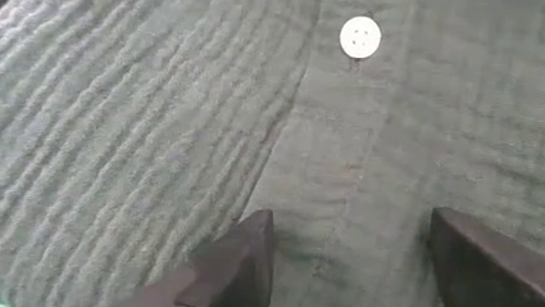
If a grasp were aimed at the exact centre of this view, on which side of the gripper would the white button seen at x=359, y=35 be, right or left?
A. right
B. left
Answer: A
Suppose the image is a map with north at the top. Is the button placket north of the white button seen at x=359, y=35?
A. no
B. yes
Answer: A
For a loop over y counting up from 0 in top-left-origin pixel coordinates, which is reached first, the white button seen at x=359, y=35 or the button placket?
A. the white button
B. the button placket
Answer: A
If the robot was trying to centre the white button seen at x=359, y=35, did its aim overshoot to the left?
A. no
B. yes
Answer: B
